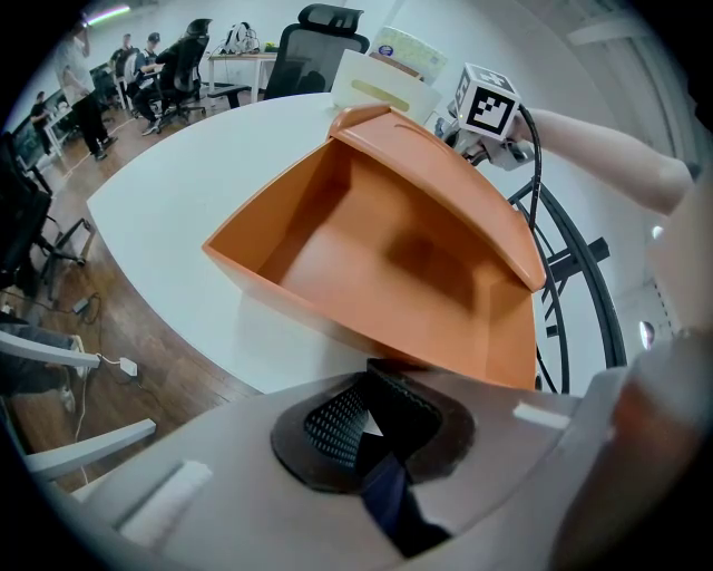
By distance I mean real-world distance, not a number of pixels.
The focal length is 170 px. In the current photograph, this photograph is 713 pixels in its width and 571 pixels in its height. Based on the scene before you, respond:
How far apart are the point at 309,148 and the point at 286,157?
4.2cm

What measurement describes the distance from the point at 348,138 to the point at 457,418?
0.498ft

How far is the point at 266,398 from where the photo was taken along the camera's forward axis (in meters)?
0.06

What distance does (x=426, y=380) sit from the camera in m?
0.08

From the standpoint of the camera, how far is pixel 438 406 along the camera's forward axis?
0.177ft

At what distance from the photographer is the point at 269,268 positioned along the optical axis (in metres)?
0.12

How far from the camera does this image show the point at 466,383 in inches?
2.78

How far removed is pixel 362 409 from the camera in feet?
0.31

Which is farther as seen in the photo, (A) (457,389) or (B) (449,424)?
(A) (457,389)

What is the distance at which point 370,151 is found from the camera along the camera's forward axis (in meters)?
0.09

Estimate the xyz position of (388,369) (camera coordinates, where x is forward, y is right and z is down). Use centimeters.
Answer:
(9.0, 1.5, 5.0)

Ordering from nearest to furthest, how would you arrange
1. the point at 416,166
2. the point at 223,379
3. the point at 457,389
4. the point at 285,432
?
the point at 285,432, the point at 457,389, the point at 416,166, the point at 223,379

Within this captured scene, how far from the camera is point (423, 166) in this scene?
0.339 ft

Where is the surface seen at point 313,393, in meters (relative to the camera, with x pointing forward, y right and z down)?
(0.071, -0.023, 0.054)

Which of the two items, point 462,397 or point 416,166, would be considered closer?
point 462,397

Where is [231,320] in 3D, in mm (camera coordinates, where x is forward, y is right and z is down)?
(99, -91, 27)

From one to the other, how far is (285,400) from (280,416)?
0.01 meters

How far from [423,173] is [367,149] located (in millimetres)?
41

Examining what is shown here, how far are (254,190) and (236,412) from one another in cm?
17.3

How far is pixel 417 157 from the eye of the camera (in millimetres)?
106

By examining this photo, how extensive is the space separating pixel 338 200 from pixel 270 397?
6.46 inches

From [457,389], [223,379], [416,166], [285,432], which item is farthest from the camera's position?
[223,379]
